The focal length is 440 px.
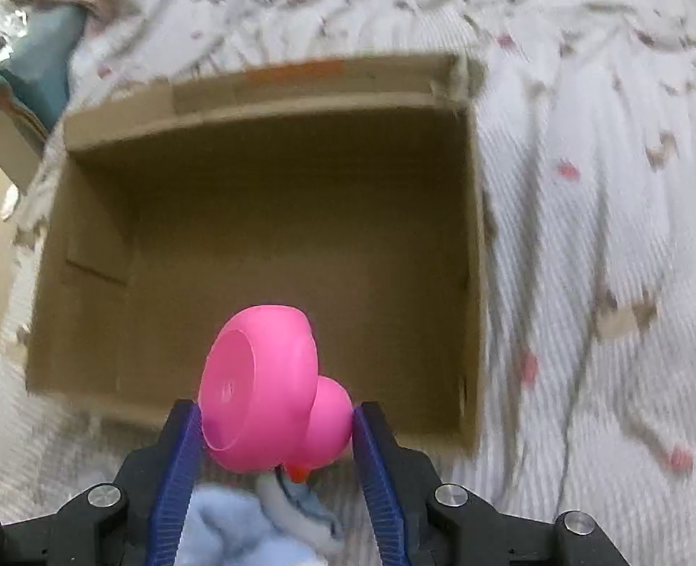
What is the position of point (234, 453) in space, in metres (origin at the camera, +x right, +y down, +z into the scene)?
(-0.028, 0.043, 0.102)

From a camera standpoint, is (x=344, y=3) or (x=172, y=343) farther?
(x=344, y=3)

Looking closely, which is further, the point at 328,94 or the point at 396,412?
the point at 328,94

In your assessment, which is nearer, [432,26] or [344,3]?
[432,26]

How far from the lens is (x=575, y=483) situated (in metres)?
0.223

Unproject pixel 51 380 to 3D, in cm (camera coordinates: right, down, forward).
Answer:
(-20.9, 6.9, 25.5)

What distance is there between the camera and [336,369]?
30.3cm

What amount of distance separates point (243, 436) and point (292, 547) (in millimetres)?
150

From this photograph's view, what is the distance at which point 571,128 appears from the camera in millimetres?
395

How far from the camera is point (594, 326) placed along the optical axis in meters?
0.285

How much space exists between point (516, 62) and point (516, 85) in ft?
0.229

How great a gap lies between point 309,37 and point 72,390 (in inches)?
22.77

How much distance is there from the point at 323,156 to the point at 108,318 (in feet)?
0.716

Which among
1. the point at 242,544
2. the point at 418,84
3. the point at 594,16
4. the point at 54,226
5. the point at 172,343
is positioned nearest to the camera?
the point at 242,544

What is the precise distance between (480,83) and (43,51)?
0.634 meters

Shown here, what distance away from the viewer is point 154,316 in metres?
0.340

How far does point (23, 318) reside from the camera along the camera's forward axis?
1.233ft

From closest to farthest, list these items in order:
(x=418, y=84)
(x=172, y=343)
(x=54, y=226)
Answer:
(x=54, y=226)
(x=172, y=343)
(x=418, y=84)

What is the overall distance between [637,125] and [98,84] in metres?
0.734

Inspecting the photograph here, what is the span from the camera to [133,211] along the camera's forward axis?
0.356 metres

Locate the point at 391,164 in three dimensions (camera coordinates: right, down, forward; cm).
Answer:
(3.1, -8.2, 29.5)

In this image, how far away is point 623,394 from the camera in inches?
10.45

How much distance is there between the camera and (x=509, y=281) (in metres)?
0.320
